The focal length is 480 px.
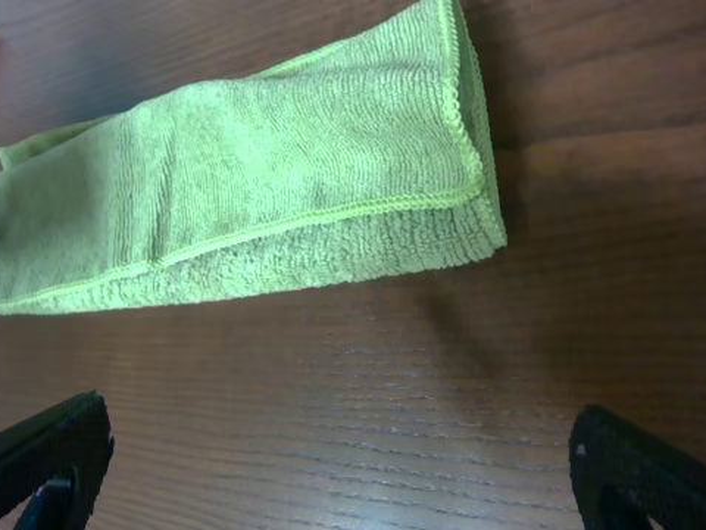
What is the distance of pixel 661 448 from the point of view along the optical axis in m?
0.08

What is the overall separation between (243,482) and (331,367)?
5.6 cm

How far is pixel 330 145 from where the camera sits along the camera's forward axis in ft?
0.56

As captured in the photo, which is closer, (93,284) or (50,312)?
(93,284)

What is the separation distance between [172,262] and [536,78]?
0.16m

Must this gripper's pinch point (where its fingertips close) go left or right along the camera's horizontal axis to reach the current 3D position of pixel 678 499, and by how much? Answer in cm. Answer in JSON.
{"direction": "right", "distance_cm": 4.9}

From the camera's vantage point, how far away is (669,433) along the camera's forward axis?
0.13 metres

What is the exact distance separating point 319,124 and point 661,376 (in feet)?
0.41

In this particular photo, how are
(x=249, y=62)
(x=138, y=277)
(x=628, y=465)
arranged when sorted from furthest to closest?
(x=249, y=62)
(x=138, y=277)
(x=628, y=465)

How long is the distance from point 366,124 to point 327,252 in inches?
1.78

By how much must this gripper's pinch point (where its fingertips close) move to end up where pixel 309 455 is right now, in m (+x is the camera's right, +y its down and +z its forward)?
(-0.012, 0.033, 0.075)

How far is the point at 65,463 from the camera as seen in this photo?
79 millimetres

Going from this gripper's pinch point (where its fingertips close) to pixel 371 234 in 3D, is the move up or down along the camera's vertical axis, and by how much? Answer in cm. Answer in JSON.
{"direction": "up", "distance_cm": 4.5}

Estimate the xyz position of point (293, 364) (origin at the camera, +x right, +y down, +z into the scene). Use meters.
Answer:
(-0.023, 0.038, 0.182)

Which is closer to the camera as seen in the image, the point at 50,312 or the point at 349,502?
the point at 349,502

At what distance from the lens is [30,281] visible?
9.60 inches

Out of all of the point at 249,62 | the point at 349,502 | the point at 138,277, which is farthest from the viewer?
the point at 249,62

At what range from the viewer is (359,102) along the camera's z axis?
0.15 m

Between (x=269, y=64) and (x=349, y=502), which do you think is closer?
(x=349, y=502)

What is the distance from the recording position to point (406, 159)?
6.27 inches

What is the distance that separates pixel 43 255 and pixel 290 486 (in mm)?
181

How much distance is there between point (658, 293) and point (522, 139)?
2.53 inches

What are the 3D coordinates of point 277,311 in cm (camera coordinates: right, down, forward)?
(-3.0, 1.8, 19.0)

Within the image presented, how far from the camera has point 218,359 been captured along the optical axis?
19.9 cm

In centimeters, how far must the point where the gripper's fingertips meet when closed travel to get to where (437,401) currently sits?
6.7

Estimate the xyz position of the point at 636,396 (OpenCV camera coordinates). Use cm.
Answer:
(7.7, 3.6, 13.1)

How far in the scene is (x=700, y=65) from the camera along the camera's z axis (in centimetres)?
14.4
